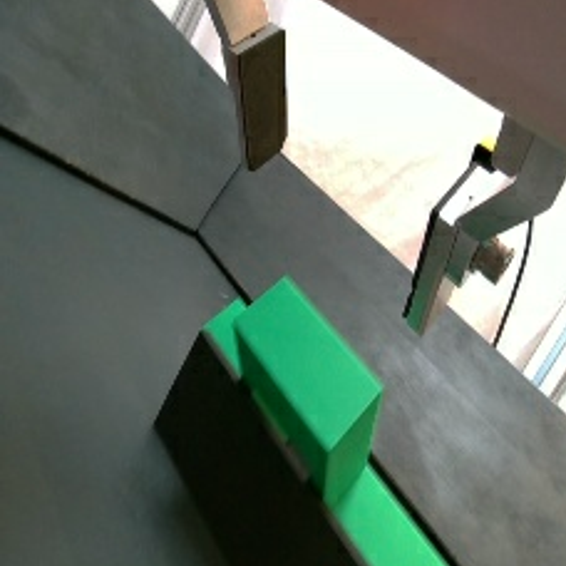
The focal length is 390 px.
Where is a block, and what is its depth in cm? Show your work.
Pixel: (294, 363)
Edge pixels: (273, 415), (357, 358)
Apparent size = √((357 - 273)² + (415 - 358)²) = 102 px
True size ≈ 4.2 cm
Depth = focal length × true size / apparent size = 390 × 4.2 / 102 = 16.1 cm
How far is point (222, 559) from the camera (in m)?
0.176
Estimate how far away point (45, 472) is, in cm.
14.7
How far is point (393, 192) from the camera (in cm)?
62.4
